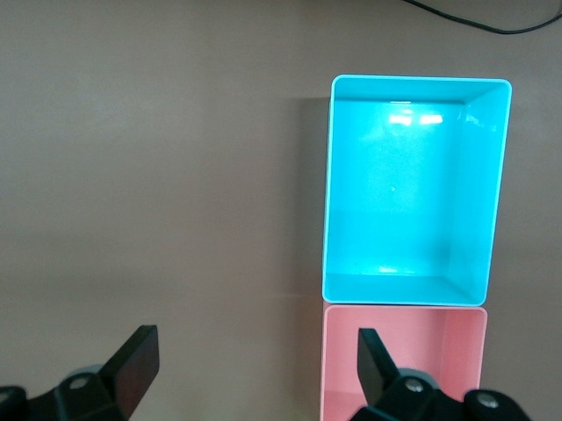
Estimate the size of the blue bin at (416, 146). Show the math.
Physical span: about 32.0 cm
Edge pixels: (411, 303), (421, 77)
Span in the image = sqrt((421 - 411)^2 + (303 - 77)^2) = 226 px
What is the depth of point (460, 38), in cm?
53.9
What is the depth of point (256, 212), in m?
0.583
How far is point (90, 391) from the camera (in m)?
0.102
